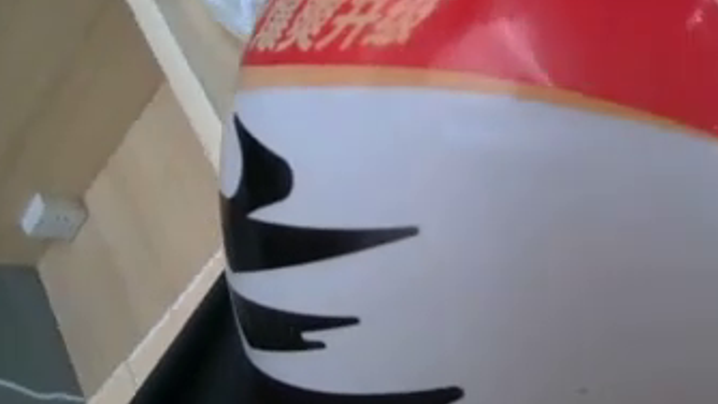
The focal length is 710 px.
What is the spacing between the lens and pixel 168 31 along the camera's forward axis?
0.443 meters

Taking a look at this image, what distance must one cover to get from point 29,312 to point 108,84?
0.495 metres

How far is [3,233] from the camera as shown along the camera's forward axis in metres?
1.364

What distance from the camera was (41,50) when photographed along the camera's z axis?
1135 mm

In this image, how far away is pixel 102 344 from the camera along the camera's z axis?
4.357ft

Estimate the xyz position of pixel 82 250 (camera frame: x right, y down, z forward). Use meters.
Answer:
(-0.525, 0.096, 1.408)

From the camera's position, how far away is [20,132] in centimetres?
122.2

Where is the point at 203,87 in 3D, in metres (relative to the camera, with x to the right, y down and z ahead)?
(-0.086, -0.063, 0.412)

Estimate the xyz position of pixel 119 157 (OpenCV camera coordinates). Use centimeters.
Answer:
(-43.7, -7.8, 136.1)

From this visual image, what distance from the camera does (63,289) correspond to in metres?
1.437

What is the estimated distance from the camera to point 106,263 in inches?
53.25

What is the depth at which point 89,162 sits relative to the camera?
1.326 meters

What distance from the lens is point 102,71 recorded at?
1204 mm
